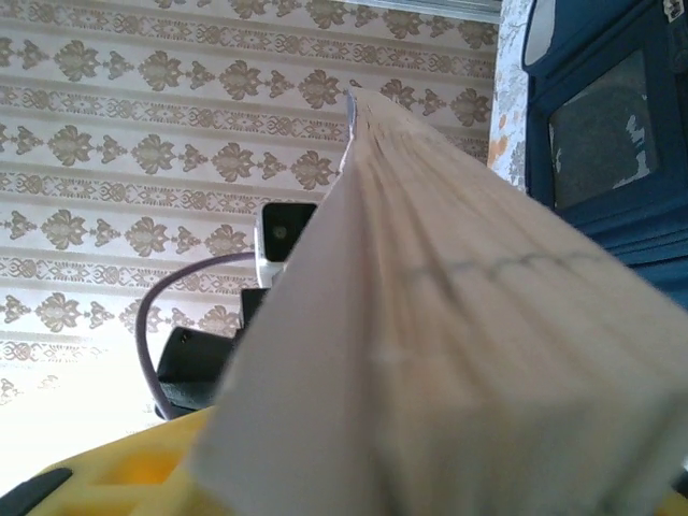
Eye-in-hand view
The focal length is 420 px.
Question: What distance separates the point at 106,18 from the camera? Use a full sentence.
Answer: From the lens, the point at 106,18 is about 69.4 centimetres away.

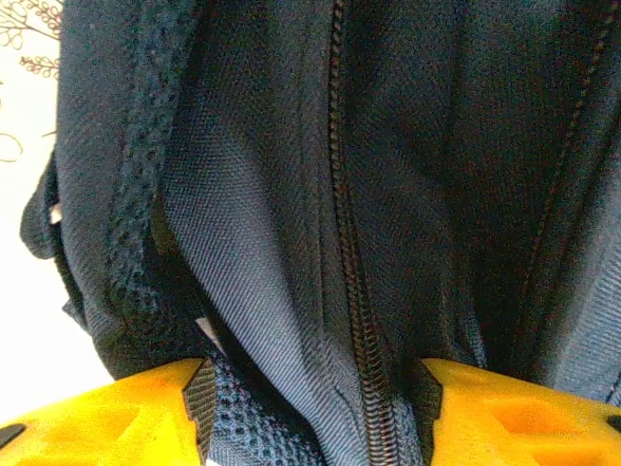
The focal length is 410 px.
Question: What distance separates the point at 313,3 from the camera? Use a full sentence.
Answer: From the lens, the point at 313,3 is about 7.2 centimetres away.

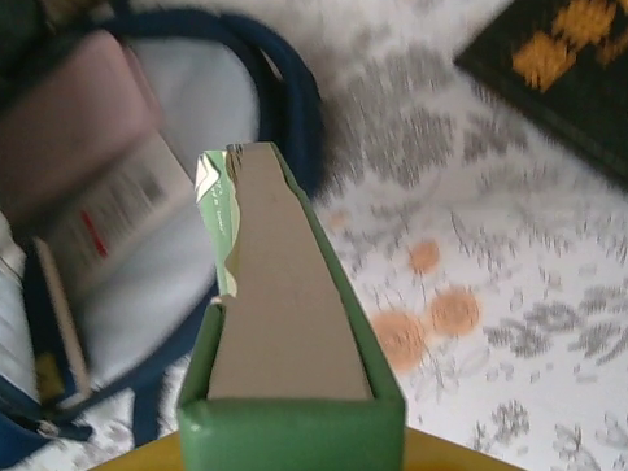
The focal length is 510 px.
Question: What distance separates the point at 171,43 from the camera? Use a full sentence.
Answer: From the lens, the point at 171,43 is about 37.9 centimetres away.

